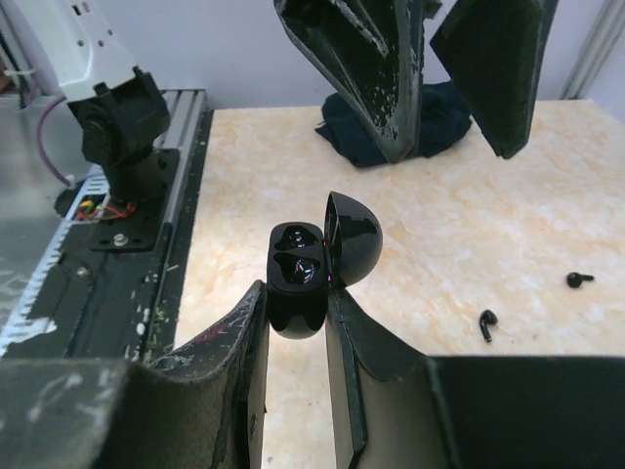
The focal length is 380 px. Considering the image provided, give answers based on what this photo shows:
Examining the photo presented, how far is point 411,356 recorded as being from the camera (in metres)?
0.079

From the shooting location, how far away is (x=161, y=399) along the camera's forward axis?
0.138ft

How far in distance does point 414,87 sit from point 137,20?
2.177 feet

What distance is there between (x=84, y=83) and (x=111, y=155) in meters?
0.072

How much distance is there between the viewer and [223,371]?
0.213ft

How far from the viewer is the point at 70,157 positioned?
54.9cm

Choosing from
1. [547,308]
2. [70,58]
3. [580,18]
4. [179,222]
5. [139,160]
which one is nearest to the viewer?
[70,58]

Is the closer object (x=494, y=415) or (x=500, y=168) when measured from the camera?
(x=494, y=415)

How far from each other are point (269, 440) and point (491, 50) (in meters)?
0.291

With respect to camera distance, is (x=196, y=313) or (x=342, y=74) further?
(x=196, y=313)

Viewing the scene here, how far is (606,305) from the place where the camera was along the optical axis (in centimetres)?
38.5

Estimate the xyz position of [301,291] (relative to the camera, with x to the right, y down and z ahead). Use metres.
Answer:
(-0.003, 0.017, 0.120)

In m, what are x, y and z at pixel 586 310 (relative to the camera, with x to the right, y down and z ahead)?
(0.275, 0.073, 0.380)

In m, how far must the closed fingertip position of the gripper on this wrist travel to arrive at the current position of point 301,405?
0.200

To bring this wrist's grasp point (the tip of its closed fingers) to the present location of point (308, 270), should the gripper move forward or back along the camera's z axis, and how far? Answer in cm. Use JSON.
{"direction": "back", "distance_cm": 2.0}

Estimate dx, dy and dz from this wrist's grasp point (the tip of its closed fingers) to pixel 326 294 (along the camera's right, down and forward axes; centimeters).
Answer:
(0.8, -0.2, -2.5)

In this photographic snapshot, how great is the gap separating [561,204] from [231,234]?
424 millimetres

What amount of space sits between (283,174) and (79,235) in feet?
0.858

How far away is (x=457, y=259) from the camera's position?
426 millimetres

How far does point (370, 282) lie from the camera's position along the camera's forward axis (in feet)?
1.318

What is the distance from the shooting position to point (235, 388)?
2.75 inches

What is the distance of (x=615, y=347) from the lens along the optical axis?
351mm

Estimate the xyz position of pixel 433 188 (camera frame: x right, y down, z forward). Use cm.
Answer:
(16.3, -6.7, 51.5)

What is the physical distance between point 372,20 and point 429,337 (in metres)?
0.296

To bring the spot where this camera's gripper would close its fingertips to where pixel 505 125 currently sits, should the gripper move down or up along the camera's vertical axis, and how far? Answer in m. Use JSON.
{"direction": "up", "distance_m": 0.068}

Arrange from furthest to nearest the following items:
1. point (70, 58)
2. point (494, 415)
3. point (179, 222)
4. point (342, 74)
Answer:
point (179, 222)
point (70, 58)
point (342, 74)
point (494, 415)

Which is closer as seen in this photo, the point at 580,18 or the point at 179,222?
the point at 179,222
